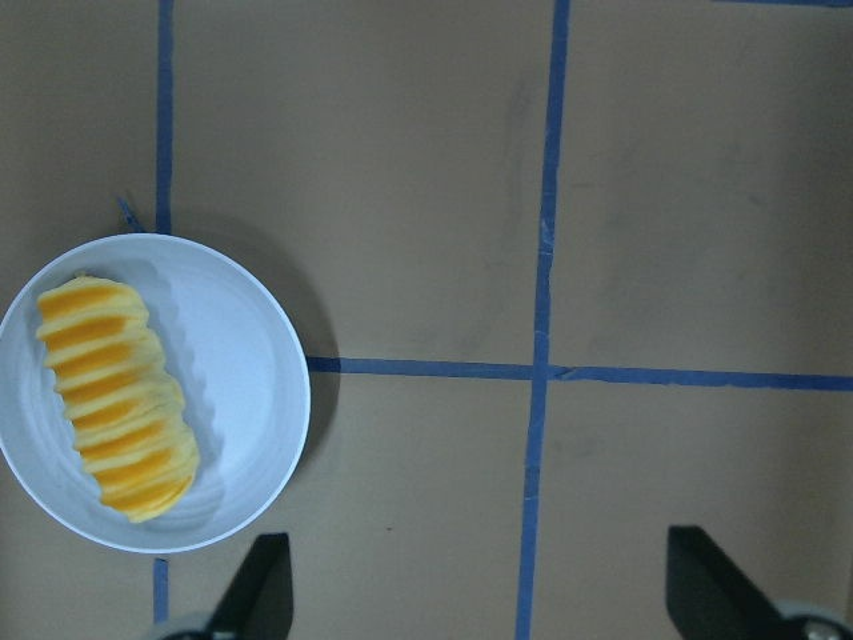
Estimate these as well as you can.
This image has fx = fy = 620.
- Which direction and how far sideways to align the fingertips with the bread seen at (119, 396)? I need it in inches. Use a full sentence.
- The sideways correction needed to align the end effector with the bread seen at (119, 396) is 7.7in to the left.
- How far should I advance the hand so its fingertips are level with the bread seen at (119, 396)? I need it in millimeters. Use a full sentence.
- Moving straight along its axis, the tool tip reaches the level of the bread seen at (119, 396) after 204mm.
